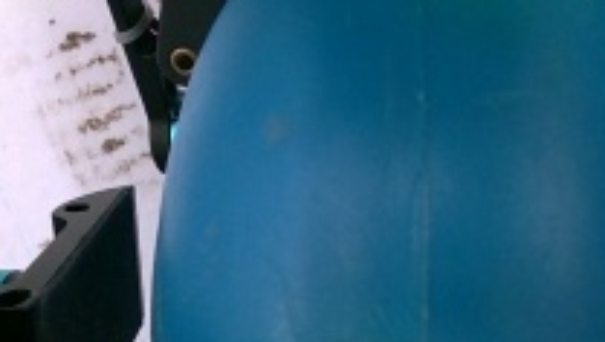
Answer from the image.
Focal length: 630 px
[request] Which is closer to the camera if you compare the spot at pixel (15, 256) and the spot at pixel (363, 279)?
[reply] the spot at pixel (363, 279)
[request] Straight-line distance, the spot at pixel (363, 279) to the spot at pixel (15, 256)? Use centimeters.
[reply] 26.9 centimetres
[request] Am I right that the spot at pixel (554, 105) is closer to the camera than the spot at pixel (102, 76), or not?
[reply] yes
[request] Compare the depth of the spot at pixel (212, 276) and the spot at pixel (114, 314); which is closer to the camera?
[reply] the spot at pixel (212, 276)
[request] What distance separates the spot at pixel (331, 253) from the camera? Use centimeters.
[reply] 6.3 centimetres
